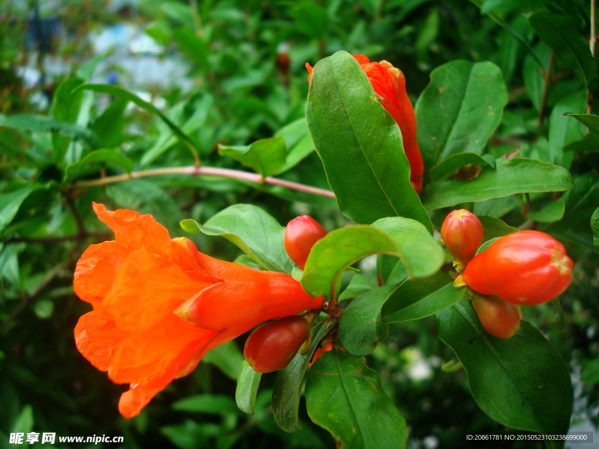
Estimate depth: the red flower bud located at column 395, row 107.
11 cm
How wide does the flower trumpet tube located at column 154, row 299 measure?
3 cm
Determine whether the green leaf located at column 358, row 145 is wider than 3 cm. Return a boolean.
False
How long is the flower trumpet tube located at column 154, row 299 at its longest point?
5 cm
